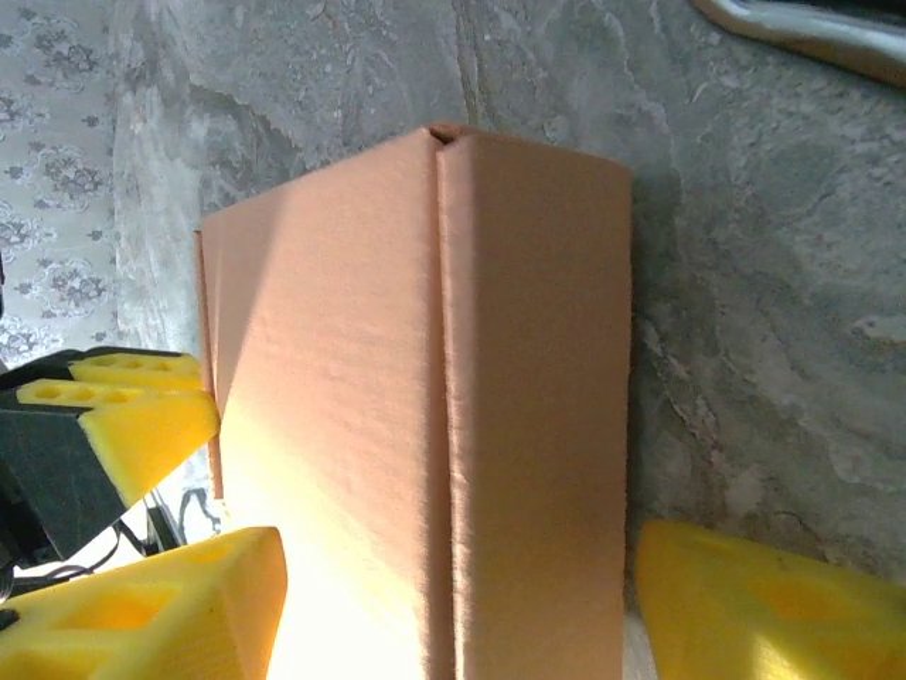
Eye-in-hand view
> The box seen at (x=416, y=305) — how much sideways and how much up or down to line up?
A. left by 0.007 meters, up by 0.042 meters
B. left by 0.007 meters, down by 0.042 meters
A
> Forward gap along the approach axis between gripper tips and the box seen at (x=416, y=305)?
0.006 meters
